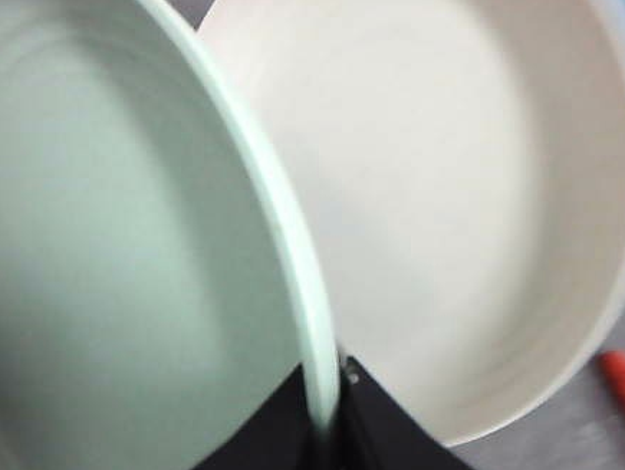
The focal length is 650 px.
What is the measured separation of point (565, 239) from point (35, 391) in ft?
0.562

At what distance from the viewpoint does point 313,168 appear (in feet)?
0.878

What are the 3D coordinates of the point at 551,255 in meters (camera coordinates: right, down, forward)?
(0.077, 0.007, 0.210)

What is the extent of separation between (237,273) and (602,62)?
126mm

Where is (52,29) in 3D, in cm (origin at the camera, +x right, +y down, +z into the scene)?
(-6.1, -4.8, 15.7)

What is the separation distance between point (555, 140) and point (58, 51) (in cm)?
14.7

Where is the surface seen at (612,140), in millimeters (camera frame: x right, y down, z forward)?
(89, -28, 193)

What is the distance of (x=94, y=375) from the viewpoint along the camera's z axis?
18.5 cm

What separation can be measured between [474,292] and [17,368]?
0.499 feet

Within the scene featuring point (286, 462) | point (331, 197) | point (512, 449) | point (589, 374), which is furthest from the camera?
point (589, 374)

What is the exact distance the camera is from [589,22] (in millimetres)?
191

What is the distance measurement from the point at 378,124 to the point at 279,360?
13.4 centimetres

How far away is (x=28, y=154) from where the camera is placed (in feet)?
0.590

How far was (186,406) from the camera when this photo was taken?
16.7 cm

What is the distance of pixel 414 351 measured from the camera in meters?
0.244

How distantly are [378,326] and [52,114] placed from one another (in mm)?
141

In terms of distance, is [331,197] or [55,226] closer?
[55,226]

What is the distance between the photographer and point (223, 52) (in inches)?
10.70

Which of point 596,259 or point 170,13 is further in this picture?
point 596,259

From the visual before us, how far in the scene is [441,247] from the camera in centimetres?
23.9

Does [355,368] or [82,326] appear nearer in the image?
[355,368]

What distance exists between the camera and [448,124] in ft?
0.774

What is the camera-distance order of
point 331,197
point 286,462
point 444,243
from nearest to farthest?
1. point 286,462
2. point 444,243
3. point 331,197
